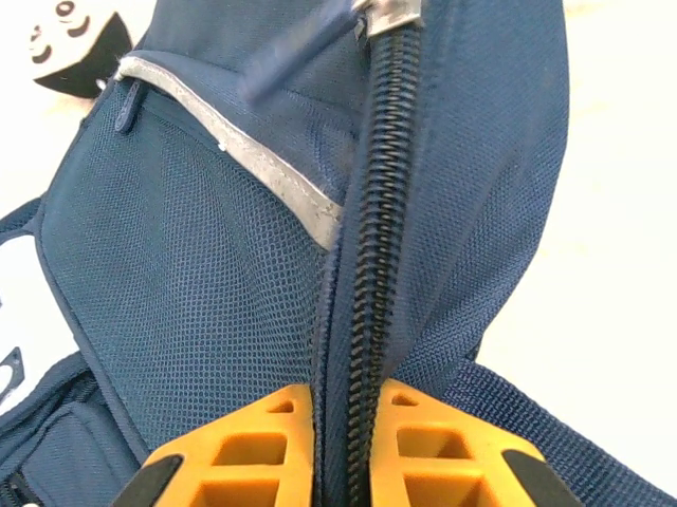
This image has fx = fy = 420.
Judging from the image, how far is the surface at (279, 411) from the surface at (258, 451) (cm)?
0.9 centimetres
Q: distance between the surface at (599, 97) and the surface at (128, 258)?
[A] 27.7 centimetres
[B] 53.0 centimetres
[A]
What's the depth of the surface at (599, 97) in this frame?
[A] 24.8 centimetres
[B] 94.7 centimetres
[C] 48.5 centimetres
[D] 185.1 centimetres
[A]
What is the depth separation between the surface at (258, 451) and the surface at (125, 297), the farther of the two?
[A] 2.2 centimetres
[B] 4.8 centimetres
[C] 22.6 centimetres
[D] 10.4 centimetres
[D]
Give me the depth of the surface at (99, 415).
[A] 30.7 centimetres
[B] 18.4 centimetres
[B]
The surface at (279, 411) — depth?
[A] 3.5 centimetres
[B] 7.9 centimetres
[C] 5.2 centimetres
[B]
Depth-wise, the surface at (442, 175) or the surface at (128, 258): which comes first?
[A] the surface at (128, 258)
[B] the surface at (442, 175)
[B]
